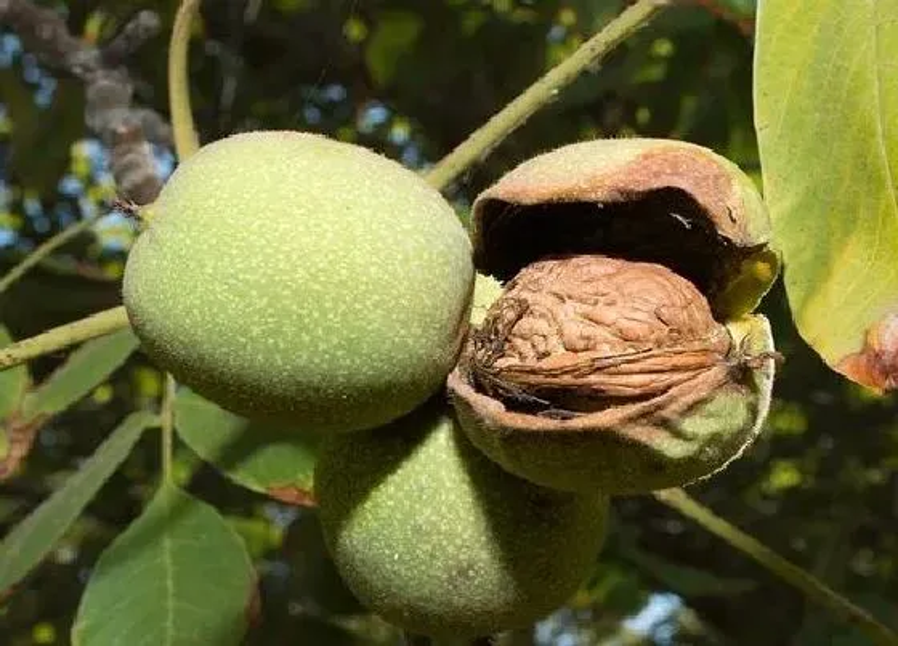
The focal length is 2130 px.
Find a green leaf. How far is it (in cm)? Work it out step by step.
Position in the image: (249, 449)
Endpoints: (175, 411), (311, 483)
Apparent span = √((311 − 175)² + (483 − 411)²) = 154 px
Real span ≈ 2.8 cm
Depth = focal length × real span ÷ apparent span = 2130 × 2.8 ÷ 154 = 38.7 cm
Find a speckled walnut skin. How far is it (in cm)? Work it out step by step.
Position in the image: (300, 282)
Endpoints: (133, 247), (464, 318)
Apparent span = √((464 − 133)² + (318 − 247)²) = 339 px
Real span ≈ 4.8 cm
Depth = focal length × real span ÷ apparent span = 2130 × 4.8 ÷ 339 = 30.2 cm
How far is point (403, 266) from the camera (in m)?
0.305
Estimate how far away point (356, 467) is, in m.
0.326
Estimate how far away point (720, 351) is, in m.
0.296
